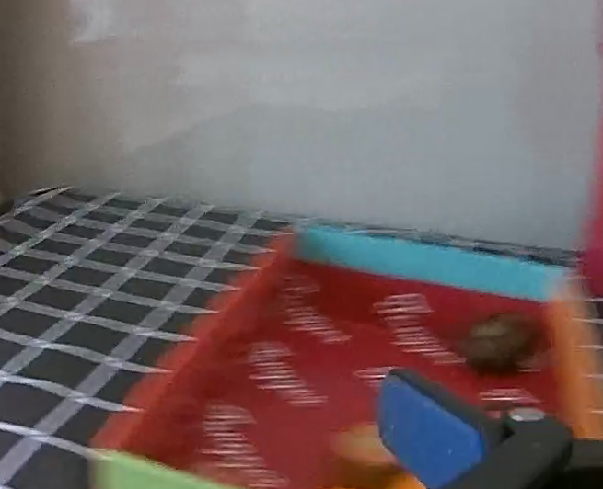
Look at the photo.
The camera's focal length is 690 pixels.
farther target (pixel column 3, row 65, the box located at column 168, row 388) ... pixel column 3, row 65
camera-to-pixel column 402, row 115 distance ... 603 millimeters
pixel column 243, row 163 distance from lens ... 644 millimeters
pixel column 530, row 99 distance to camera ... 577 millimeters
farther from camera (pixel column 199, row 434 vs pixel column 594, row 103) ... pixel column 594, row 103
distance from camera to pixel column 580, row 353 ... 295 millimeters
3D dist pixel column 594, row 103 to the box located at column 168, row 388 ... 479 millimeters
